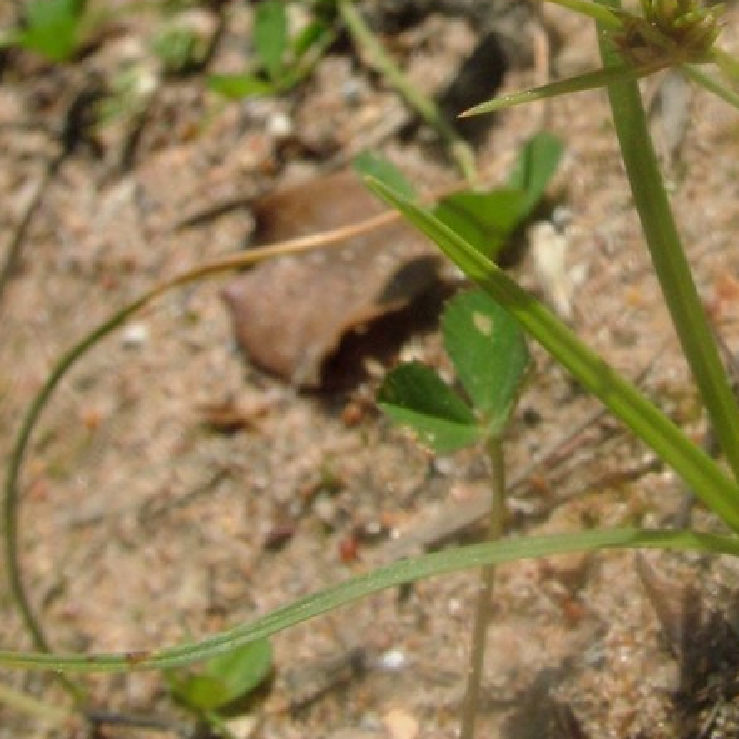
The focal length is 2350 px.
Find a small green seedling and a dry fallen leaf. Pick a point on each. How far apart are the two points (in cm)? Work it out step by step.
Small green seedling: pixel (476, 373), depth ≈ 18.7 cm
Dry fallen leaf: pixel (323, 277), depth ≈ 22.5 cm
Difference in the image plane ≈ 1.7 cm
Depth difference = 22.5 - 18.7 = 3.8 cm
Straight-line distance = sqrt(difference in the image plane^2 + depth difference^2) = sqrt(1.7^2 + 3.8^2) = 4.2 cm
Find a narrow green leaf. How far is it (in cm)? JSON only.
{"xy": [367, 588], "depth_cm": 16.2}
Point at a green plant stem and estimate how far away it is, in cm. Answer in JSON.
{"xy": [643, 145], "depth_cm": 16.3}
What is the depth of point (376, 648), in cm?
19.7
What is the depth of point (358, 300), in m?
0.22
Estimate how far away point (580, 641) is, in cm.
18.6
